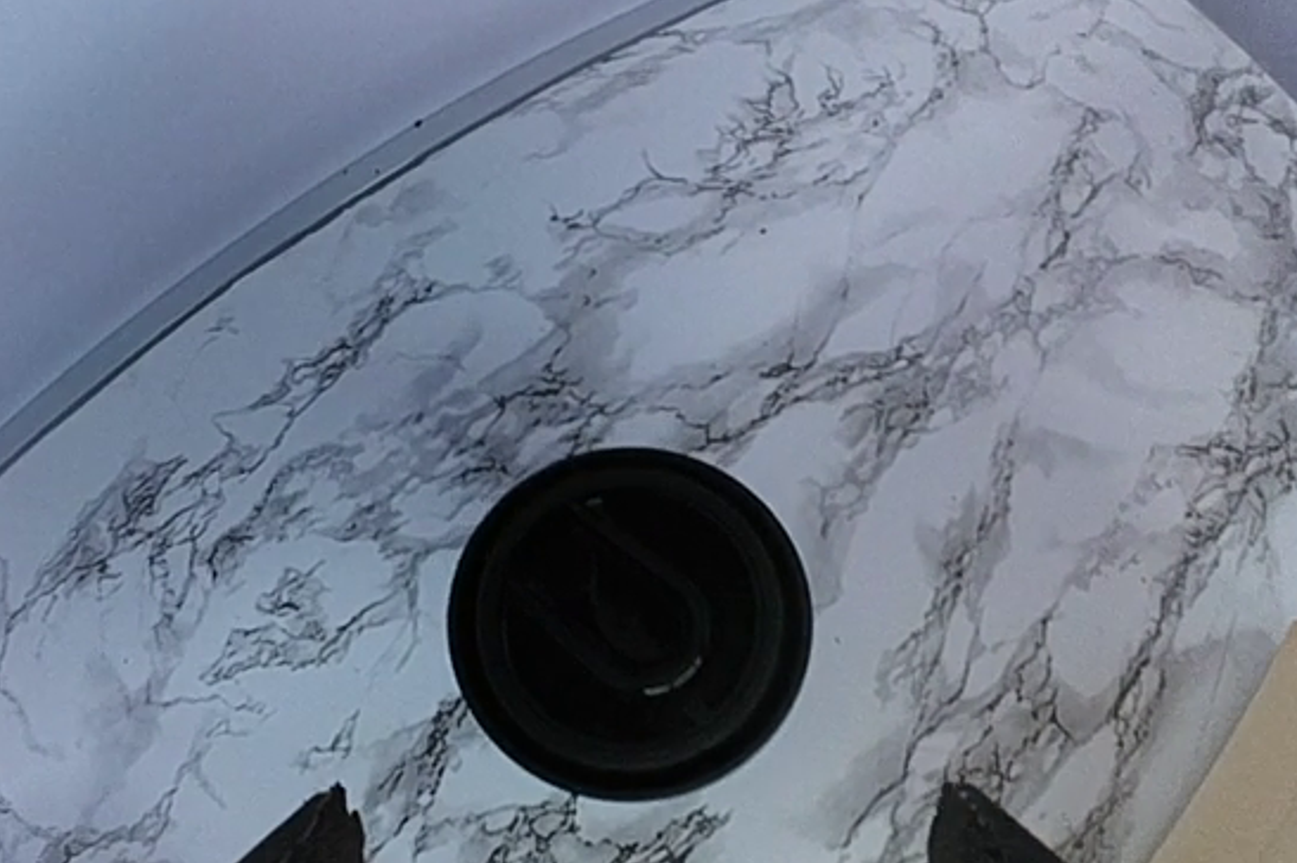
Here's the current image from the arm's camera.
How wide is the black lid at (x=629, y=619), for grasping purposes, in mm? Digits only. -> 87
